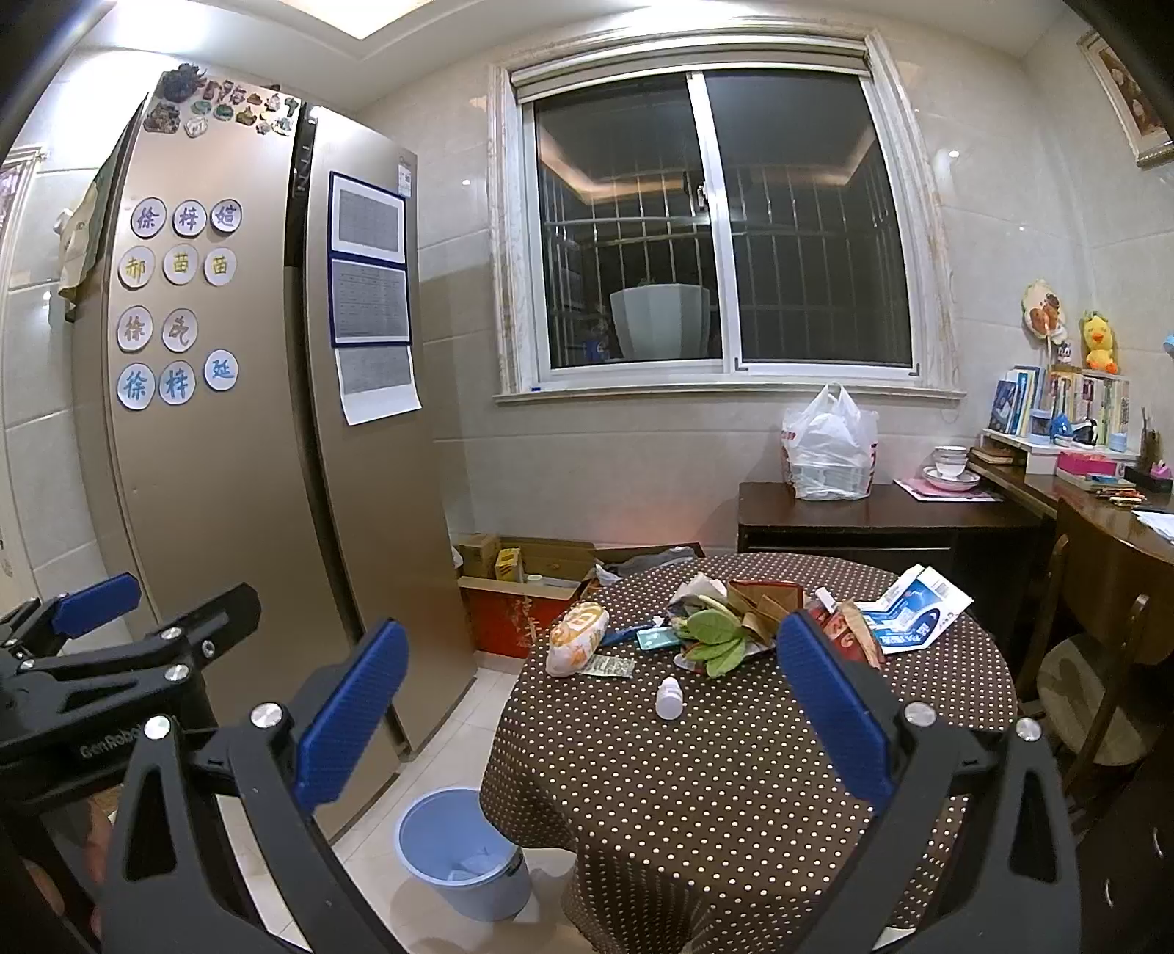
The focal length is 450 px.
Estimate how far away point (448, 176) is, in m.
1.408
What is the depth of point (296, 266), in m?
0.736
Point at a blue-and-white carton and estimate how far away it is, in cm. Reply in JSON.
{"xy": [914, 609], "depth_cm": 43.7}
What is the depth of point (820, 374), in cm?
129.7
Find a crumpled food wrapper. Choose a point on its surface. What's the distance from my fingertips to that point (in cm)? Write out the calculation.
Where the fingertips would meet: pixel (595, 616), depth ≈ 12.9 cm
Crumpled food wrapper: pixel (577, 637), depth ≈ 44.5 cm
Forward = object depth - fingertip depth = 44.5 - 12.9 = 31.6 cm
Right of the fingertips ≈ -1.6 cm
Down from the fingertips ≈ 11.2 cm
Straight-line distance = √(forward² + right² + down²) = √(31.6² + (-1.6)² + 11.2²) = 33.6 cm
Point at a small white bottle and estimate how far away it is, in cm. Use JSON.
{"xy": [670, 696], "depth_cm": 36.8}
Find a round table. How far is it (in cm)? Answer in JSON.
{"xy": [734, 792], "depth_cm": 27.2}
